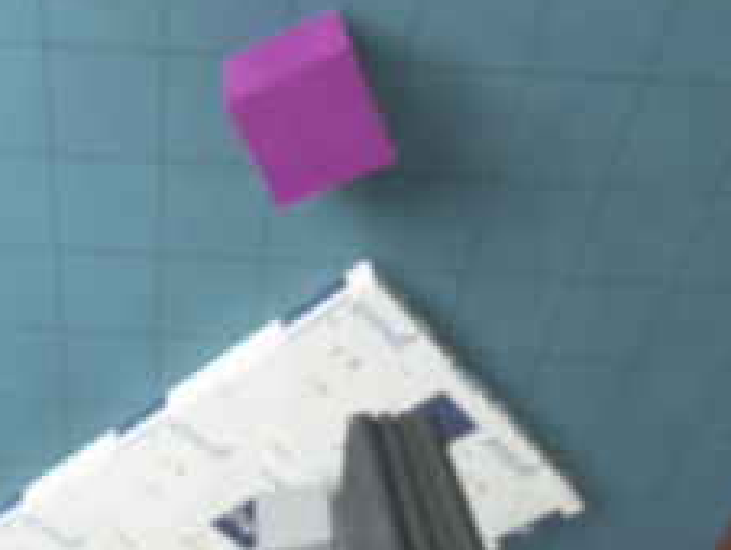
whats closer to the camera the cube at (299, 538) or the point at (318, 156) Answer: point at (318, 156)
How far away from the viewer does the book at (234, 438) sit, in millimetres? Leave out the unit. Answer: 333
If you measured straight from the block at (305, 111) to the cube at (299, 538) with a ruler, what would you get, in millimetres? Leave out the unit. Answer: 188
